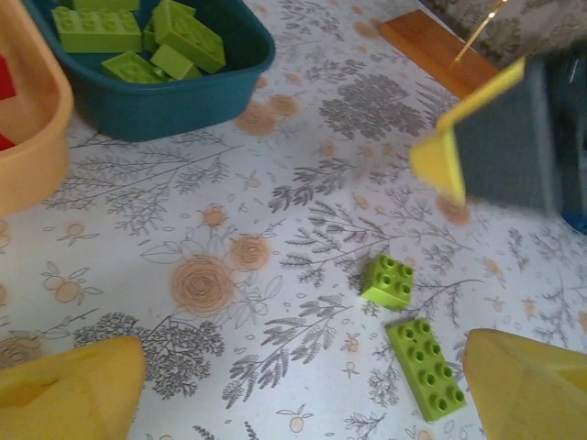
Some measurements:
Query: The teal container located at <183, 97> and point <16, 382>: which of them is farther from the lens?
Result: the teal container located at <183, 97>
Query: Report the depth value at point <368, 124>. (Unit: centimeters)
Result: 39.3 centimeters
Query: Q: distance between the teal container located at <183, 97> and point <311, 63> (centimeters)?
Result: 21.8 centimeters
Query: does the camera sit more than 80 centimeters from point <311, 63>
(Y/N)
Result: N
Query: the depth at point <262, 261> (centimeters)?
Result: 26.1 centimeters
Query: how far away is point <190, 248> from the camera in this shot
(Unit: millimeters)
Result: 248 millimeters
